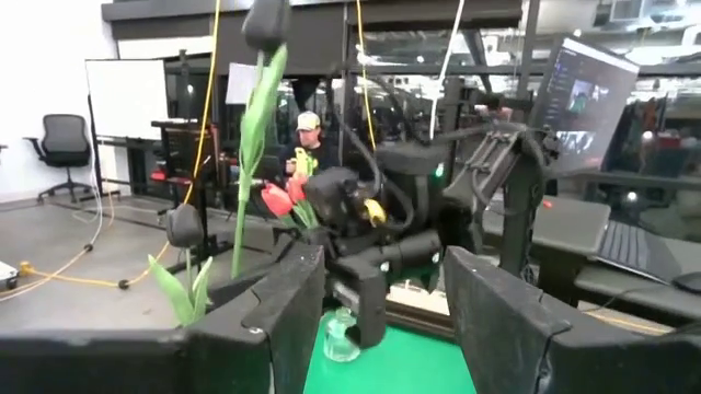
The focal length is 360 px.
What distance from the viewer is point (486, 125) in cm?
48.7

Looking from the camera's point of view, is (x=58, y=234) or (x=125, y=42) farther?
(x=125, y=42)

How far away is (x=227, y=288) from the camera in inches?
10.34

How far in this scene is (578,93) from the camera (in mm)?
921

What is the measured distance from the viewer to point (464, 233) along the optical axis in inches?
14.08

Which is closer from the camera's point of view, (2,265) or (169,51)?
(2,265)

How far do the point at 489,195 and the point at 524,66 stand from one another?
3.108m

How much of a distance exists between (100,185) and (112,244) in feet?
5.247

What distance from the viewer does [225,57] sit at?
3.419 m

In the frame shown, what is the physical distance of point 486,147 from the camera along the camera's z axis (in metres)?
0.454

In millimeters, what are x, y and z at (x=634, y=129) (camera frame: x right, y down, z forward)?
(2459, -621, 3069)

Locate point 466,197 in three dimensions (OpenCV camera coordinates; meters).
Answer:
(0.117, -0.003, 0.369)

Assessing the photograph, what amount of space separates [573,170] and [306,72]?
2.763 meters

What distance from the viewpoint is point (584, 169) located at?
1.162m

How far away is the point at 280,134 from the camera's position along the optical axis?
362.2cm

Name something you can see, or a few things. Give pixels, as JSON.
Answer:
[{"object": "person", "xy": [301, 142]}]

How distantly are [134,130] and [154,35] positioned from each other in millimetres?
1010

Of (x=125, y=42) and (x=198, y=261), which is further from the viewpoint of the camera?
(x=125, y=42)
